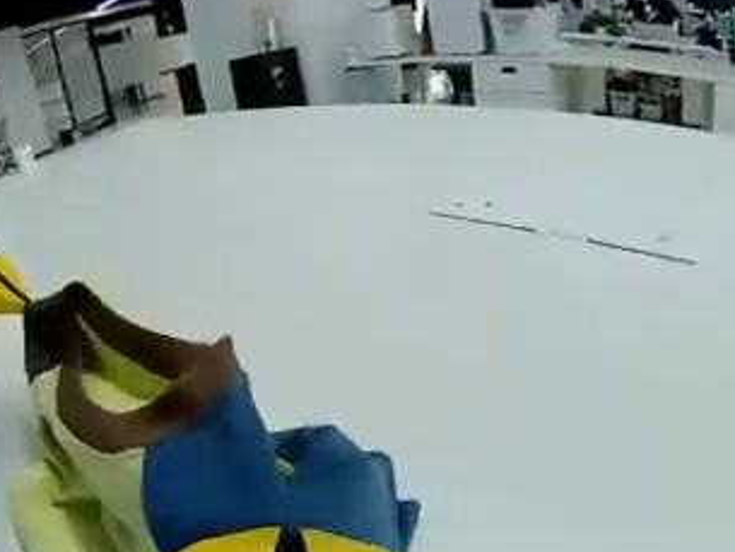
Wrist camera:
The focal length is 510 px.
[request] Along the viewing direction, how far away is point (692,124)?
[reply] 3.85 m.
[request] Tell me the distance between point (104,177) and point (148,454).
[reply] 1.01 m.
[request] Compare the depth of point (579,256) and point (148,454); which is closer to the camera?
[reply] Point (148,454).
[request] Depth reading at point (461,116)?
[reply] 1.01 m.
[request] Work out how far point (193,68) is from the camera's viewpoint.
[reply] 3.29 m.
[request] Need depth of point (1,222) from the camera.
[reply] 0.82 m.
